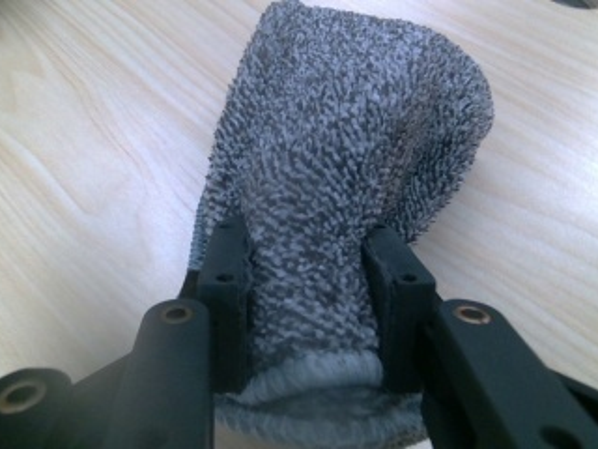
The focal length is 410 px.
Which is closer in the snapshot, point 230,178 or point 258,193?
point 258,193

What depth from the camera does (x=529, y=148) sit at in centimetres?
18.5

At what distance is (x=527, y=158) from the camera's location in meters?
0.182

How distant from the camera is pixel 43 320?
0.432ft

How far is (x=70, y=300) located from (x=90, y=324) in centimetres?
1.2

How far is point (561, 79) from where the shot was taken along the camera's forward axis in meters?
0.207

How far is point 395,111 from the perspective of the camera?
9.5 centimetres

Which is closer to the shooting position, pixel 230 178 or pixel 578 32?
pixel 230 178

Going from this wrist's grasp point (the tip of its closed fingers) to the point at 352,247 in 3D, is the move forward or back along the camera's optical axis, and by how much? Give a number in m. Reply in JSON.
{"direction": "back", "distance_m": 0.023}

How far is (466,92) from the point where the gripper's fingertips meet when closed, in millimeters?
62

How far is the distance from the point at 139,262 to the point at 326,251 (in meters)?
0.087

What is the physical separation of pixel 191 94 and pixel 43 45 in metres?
0.086

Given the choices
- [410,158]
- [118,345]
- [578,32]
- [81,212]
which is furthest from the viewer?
[578,32]

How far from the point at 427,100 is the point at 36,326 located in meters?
0.140

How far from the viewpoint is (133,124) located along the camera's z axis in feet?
0.575

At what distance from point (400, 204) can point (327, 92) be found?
0.042m

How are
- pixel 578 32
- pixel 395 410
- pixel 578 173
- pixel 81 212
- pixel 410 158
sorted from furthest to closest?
pixel 578 32 → pixel 578 173 → pixel 81 212 → pixel 410 158 → pixel 395 410

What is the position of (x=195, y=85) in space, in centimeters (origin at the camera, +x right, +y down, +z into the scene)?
(-4.9, -6.6, 18.9)

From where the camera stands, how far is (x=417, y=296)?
0.251ft

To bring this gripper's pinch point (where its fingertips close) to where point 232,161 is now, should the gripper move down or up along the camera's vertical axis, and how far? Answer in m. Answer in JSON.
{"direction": "up", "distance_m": 0.025}

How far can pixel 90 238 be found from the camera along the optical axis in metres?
0.147

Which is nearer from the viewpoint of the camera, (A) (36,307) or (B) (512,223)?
(A) (36,307)

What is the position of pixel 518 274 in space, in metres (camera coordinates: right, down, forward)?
(0.080, 0.018, 0.155)

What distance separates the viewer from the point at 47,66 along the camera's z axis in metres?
0.188

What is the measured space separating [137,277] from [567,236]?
0.163 metres

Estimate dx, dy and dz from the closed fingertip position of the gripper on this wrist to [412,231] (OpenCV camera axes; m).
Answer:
(0.035, -0.004, 0.013)

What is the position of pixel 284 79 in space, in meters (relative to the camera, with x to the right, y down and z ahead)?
(-0.004, -0.039, 0.110)
